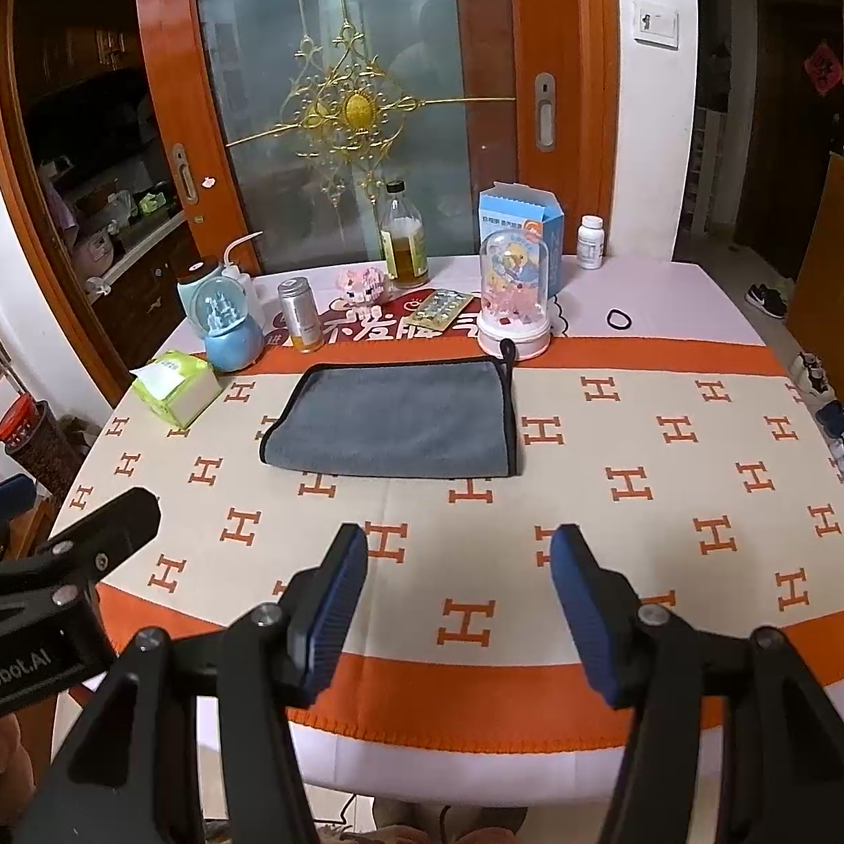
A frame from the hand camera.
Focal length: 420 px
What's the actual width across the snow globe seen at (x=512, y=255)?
That'd be about 0.09 m.

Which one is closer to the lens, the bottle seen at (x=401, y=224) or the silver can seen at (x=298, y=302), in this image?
The silver can is closer.

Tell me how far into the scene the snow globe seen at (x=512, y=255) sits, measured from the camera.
Somewhere near 0.49 m.

